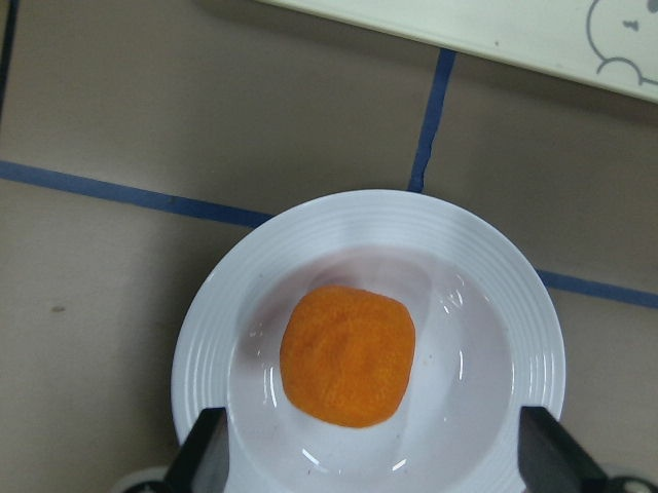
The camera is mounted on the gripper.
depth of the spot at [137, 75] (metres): 0.290
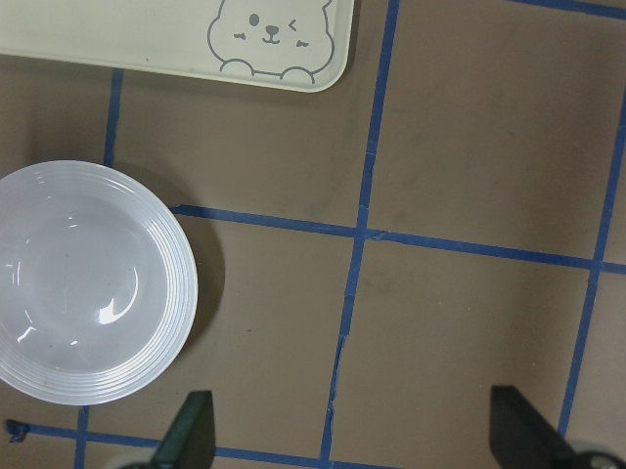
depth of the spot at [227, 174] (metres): 0.430
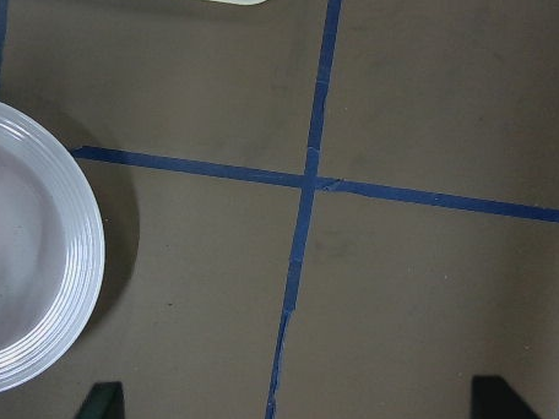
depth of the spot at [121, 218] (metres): 0.434
